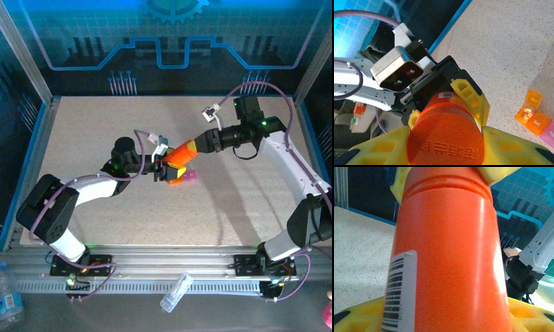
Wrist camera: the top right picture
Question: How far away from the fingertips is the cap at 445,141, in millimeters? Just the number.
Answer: 17

